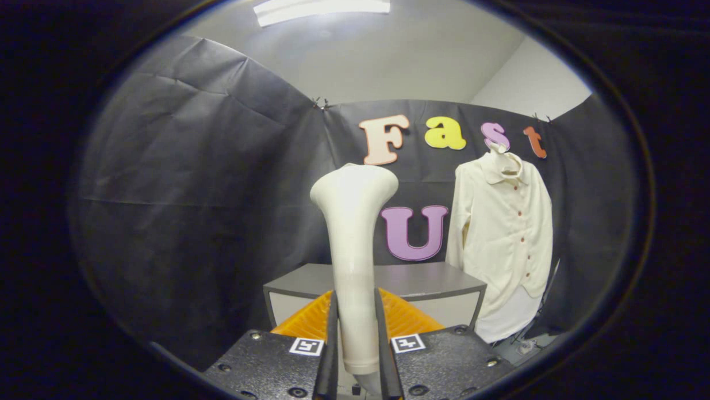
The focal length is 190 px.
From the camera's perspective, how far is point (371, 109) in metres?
1.017

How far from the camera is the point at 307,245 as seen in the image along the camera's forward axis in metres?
0.677

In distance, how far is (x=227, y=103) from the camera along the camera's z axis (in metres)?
0.417

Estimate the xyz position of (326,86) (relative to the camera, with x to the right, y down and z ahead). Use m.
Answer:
(-0.382, -1.718, 2.039)

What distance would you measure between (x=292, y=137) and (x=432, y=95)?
8.034 ft

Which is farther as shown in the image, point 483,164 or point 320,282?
point 483,164

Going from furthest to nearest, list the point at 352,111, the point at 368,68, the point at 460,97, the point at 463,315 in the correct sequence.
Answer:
the point at 460,97, the point at 368,68, the point at 352,111, the point at 463,315

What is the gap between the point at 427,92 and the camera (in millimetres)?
2138

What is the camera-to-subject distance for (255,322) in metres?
0.423

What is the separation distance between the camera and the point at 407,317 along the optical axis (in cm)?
8.8

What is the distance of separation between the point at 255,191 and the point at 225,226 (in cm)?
17.1

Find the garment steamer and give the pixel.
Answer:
(352, 225)

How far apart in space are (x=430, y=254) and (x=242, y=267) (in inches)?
32.37

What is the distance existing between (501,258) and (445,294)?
291 mm

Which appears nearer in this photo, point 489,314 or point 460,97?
point 489,314

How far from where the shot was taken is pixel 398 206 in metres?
0.892

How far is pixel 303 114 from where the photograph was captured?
85.0 centimetres

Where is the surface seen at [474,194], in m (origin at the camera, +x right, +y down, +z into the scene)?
(0.370, -0.023, 0.505)
